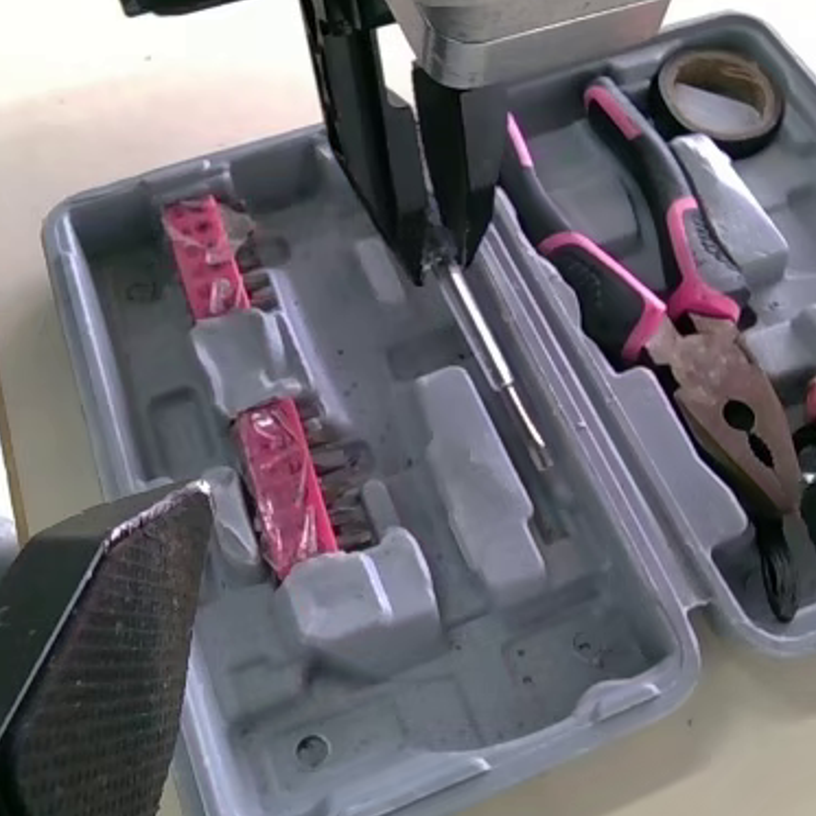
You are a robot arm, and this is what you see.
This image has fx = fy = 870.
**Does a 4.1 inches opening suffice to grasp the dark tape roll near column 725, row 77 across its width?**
yep

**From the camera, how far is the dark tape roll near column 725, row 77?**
Maybe 0.288 meters.

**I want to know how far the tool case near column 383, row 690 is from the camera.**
Estimated at 0.205 meters.

